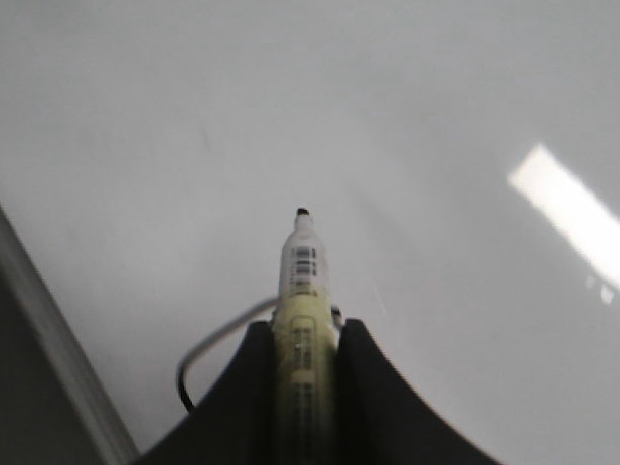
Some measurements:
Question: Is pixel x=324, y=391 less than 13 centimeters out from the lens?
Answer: Yep

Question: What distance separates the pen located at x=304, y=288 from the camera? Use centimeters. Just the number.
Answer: 12.3

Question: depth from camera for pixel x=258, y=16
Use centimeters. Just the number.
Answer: 27.8

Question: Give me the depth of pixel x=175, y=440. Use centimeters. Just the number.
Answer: 7.1

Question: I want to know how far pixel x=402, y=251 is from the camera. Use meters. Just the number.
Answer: 0.245

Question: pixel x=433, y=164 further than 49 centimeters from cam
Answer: Nope

